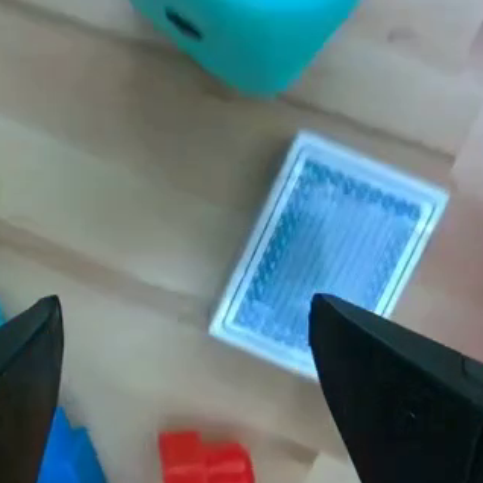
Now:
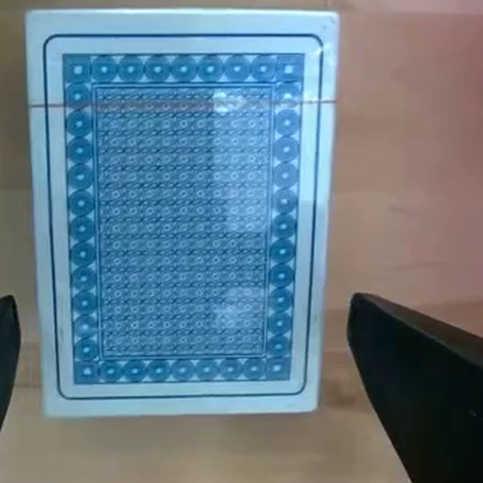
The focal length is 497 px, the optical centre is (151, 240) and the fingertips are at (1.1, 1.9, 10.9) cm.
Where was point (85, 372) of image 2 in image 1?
[240, 318]
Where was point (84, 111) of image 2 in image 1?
[304, 189]
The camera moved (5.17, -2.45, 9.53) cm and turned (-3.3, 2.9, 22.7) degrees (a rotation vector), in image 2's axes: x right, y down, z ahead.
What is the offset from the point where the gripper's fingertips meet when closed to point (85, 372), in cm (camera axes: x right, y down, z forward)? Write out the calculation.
Match in image 1: (240, 318)
Lens distortion: small
With the camera's turn undone = (240, 318) rotated by (3.3, -2.9, -22.7) degrees = (232, 254)
Parallax in x = 232 - 85 = 147 px
Pixels from centre = 232 - 151 = 81 px
Depth = (focal length * move right - pixels from centre * move ahead) / parallax = (497 * 5.17 - 81 * 9.53) / 147 = (2569.49 - 771.93) / 147 = 1797.56 / 147 = 12.2 cm
Right of the camera = (x - centre x) * depth / focal length = (85 - 151) * 12.2 / 497 = -1.6 cm
Down from the camera = (y - centre y) * depth / focal length = (372 - 240) * 12.2 / 497 = 3.2 cm
From the fingertips = (right, down, depth) - fingertips = (-1.6, 3.2, 12.2) - (1.1, 1.9, 10.9) = (-2.7, 1.3, 1.3) cm
Between the fingers? maybe
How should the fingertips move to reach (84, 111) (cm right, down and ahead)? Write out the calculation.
Match in image 1: (304, 189)
Lens distortion: small
With the camera's turn undone = (304, 189) rotated by (3.3, -2.9, -22.7) degrees = (242, 111)
Parallax in x = 242 - 84 = 158 px
Pixels from centre = 242 - 151 = 91 px
Depth = (focal length * move right - pixels from centre * move ahead) / parallax = (497 * 5.17 - 91 * 9.53) / 158 = (2569.49 - 867.23) / 158 = 1702.26 / 158 = 10.8 cm
Right of the camera = (x - centre x) * depth / focal length = (84 - 151) * 10.8 / 497 = -1.5 cm
Down from the camera = (y - centre y) * depth / focal length = (111 - 240) * 10.8 / 497 = -2.8 cm
From the fingertips = (right, down, depth) - fingertips = (-1.5, -2.8, 10.8) - (1.1, 1.9, 10.9) = (-2.6, -4.7, -0.1) cm
Between the fingers? no
